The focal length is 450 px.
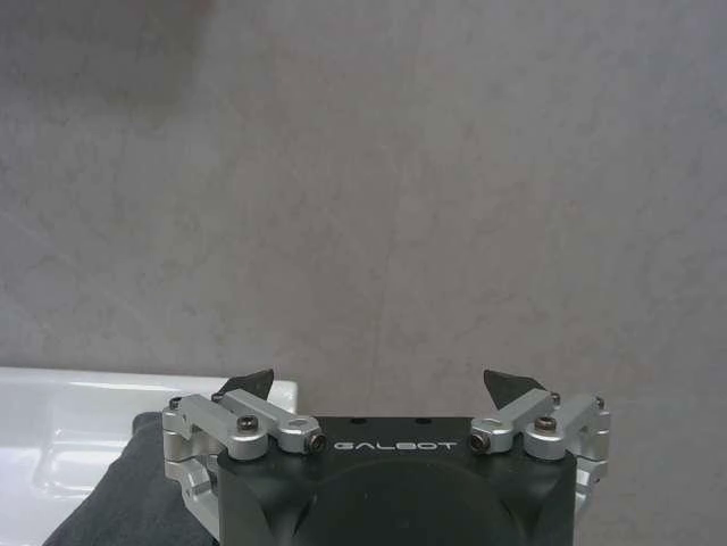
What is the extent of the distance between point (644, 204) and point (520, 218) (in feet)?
0.46

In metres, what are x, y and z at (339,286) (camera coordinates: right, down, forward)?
(-0.018, 0.010, 0.461)

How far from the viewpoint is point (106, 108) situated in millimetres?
389

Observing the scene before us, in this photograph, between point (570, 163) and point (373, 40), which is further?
point (570, 163)

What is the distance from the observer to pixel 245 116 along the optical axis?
0.41m

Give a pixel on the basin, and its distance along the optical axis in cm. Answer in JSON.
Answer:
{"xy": [68, 415], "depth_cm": 42.6}

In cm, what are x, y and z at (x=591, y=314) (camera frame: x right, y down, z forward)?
(26.9, 4.3, 50.5)

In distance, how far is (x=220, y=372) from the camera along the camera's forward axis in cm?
46.9

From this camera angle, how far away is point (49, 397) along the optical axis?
424 mm

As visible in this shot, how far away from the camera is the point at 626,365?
1.732ft

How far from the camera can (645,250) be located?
490mm

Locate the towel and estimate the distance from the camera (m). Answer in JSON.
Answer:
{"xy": [126, 484], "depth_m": 0.321}

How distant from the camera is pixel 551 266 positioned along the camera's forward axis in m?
0.48

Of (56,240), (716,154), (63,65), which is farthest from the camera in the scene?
(716,154)

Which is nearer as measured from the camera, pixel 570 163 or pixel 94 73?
pixel 94 73

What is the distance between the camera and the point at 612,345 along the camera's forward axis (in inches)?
20.41

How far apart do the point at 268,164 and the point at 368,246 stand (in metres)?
0.13

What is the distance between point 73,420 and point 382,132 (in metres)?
0.41

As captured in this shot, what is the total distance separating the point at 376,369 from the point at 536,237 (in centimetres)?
22.4
